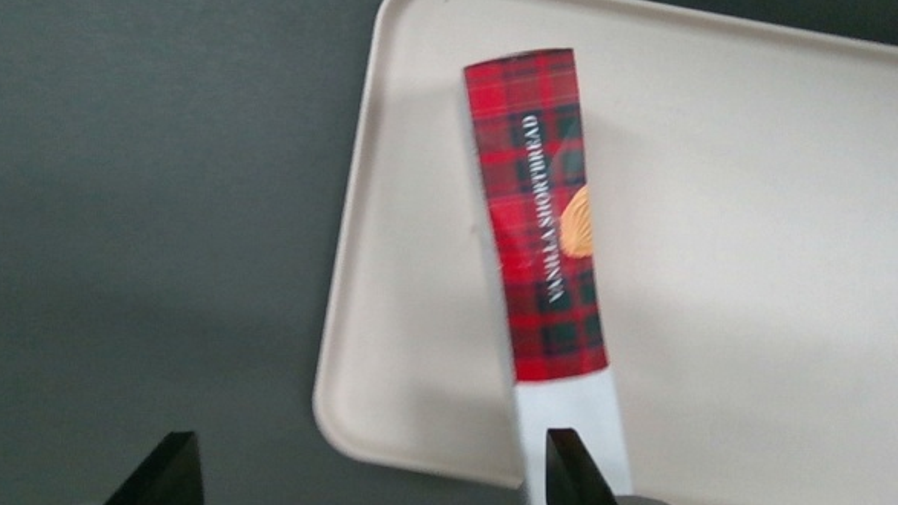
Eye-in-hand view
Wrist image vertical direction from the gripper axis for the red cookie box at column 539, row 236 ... Up.
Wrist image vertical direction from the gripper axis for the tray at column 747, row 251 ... Up.
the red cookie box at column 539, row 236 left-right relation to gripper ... Right.
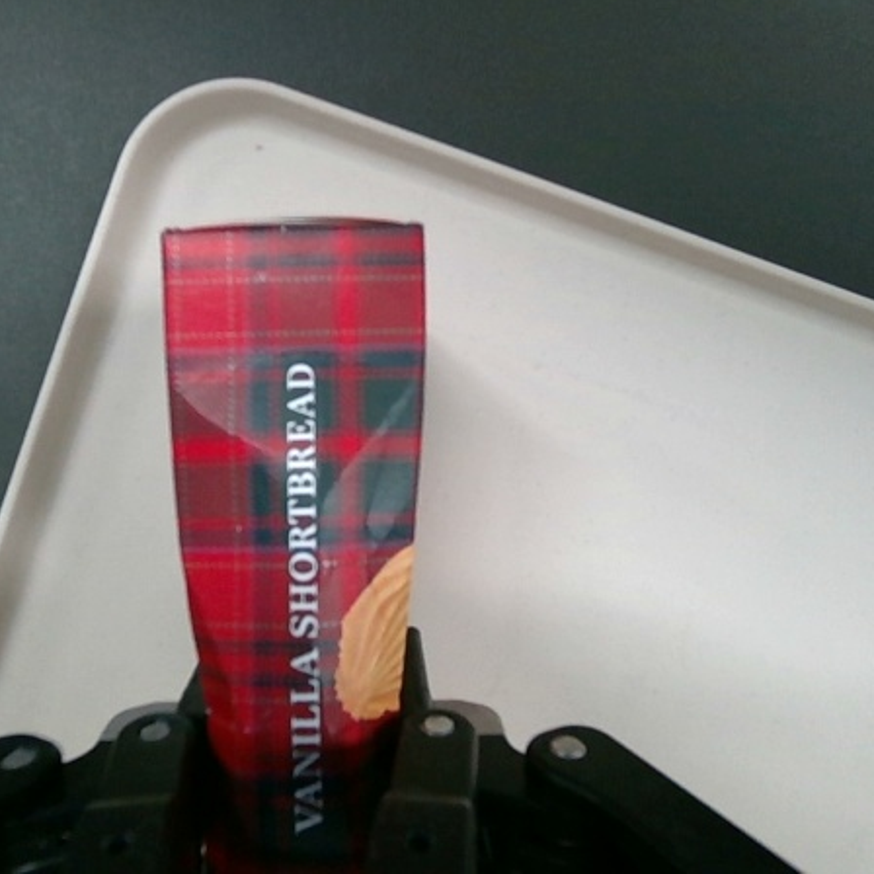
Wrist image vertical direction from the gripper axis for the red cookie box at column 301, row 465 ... Up.
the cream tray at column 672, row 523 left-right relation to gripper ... Right.
